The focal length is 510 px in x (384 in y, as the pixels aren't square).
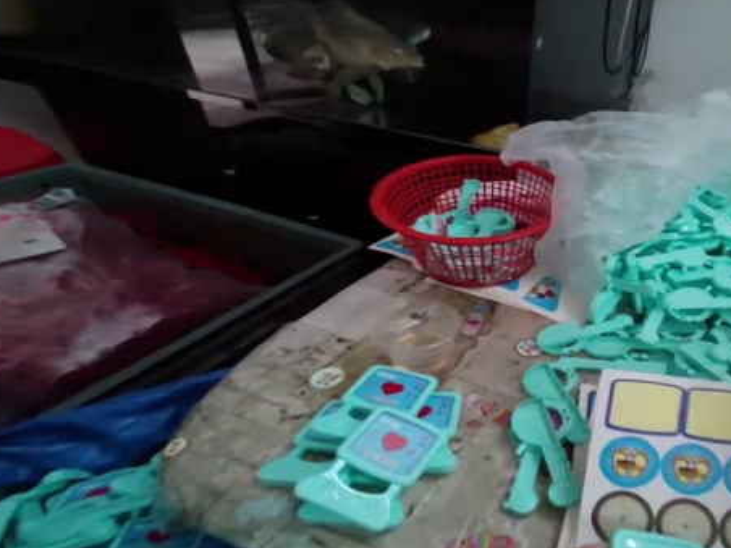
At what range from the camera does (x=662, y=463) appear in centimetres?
29.2

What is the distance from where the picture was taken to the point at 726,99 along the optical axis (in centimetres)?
39.9

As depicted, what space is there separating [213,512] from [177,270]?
2.495ft

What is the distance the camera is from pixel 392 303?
547 millimetres

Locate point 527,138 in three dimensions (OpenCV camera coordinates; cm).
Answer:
(14.5, -17.0, 45.2)

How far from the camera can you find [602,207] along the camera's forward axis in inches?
15.96

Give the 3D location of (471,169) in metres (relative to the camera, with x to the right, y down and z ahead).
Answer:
(0.111, -0.150, 0.544)

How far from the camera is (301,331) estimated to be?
0.532 metres

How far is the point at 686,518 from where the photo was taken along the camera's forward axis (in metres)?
0.277

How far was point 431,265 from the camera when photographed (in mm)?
554

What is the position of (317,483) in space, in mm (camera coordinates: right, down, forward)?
(-21, 167, 358)

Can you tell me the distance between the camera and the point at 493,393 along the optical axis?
0.423 metres

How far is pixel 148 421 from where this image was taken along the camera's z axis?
0.573 meters

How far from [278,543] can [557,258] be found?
346 mm

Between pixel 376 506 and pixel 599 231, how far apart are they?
312mm
